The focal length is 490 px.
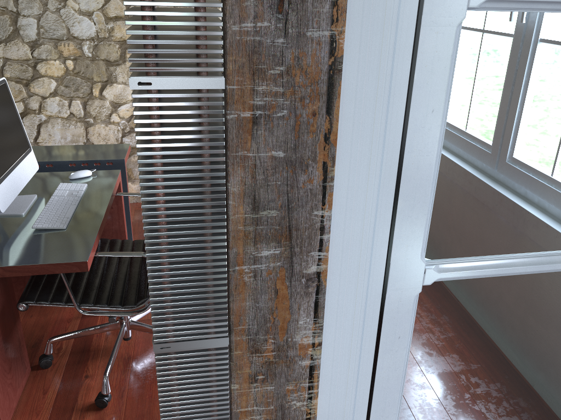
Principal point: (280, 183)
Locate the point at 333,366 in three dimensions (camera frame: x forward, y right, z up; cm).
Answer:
(83, 9, -31)

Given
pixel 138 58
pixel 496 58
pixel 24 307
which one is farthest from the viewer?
pixel 24 307

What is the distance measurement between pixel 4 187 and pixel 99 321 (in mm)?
946

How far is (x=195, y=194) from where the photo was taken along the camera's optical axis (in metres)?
0.65

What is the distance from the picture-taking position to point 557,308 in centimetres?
89

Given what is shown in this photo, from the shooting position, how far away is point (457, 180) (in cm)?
75

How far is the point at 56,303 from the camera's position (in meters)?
1.83

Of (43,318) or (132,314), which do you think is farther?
(43,318)

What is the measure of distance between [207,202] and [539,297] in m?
0.63

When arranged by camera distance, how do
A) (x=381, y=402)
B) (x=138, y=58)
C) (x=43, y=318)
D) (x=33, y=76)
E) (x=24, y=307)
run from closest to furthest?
(x=138, y=58)
(x=381, y=402)
(x=24, y=307)
(x=43, y=318)
(x=33, y=76)

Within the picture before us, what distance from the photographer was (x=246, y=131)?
0.64 meters

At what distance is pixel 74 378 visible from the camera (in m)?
2.10

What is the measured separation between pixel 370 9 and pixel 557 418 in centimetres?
94

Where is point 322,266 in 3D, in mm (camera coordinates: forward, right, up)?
(740, 65, -127)

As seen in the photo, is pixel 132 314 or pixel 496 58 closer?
pixel 496 58

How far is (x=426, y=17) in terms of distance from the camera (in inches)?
24.8

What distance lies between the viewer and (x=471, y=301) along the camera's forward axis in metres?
0.85

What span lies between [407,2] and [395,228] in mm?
327

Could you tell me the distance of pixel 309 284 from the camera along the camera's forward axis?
748mm

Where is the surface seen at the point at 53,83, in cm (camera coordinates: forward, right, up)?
(336, -157, 69)

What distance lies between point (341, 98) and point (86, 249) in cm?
132

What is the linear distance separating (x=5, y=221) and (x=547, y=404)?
1843mm

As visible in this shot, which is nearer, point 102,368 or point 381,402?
point 381,402
